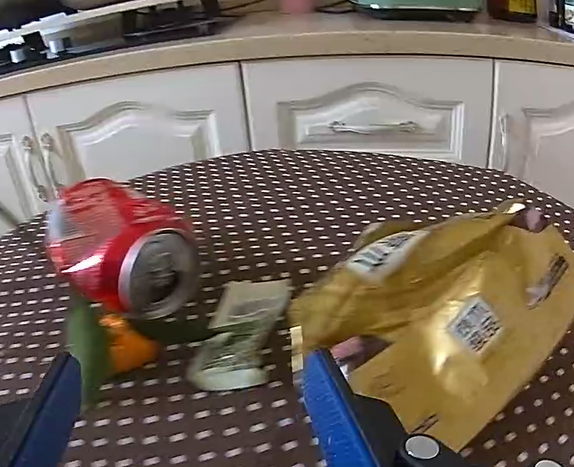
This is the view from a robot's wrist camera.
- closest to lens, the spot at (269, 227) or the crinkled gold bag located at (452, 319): the crinkled gold bag located at (452, 319)
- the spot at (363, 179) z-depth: 15 in
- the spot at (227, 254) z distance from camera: 12 in
